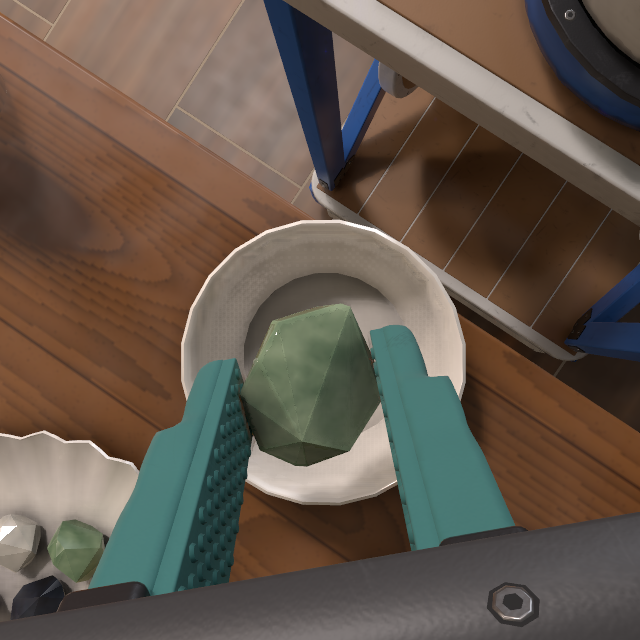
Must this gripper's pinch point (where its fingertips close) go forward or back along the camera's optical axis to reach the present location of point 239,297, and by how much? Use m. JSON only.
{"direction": "forward", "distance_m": 0.073}

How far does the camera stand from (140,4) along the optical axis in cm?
116.0

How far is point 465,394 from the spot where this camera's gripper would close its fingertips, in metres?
0.102

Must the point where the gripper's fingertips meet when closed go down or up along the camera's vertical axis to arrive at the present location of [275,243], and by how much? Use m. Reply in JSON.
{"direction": "up", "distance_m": 0.043}

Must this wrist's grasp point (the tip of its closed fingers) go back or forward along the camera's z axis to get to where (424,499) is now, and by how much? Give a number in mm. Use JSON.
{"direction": "back", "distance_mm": 64}

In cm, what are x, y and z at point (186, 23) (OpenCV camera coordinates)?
(-26.7, -59.4, 115.4)

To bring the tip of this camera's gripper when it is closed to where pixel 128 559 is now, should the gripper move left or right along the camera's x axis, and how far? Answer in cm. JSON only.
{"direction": "left", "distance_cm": 2.7}

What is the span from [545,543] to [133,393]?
0.208 m

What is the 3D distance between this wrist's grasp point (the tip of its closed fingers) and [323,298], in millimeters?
84

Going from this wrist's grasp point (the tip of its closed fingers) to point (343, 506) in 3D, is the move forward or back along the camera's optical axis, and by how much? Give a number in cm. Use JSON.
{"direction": "forward", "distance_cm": 8.3}

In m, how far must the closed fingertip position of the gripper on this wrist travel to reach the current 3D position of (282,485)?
0.071

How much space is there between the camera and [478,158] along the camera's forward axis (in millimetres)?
966

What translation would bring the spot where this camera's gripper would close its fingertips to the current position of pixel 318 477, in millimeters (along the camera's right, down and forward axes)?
(2, 44, 64)

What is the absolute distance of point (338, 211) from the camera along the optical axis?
985mm

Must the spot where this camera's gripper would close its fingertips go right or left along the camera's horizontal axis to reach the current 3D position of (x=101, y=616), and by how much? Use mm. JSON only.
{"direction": "left", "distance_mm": 22}

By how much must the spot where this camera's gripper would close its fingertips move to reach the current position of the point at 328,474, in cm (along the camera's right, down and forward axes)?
(0.6, 4.4, 6.7)

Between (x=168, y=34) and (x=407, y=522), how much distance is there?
4.157 ft

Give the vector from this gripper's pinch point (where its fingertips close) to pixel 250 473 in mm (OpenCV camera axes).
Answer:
(-22, 40, 52)

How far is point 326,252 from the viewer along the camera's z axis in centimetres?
22.3

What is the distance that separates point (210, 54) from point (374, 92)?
0.474 metres
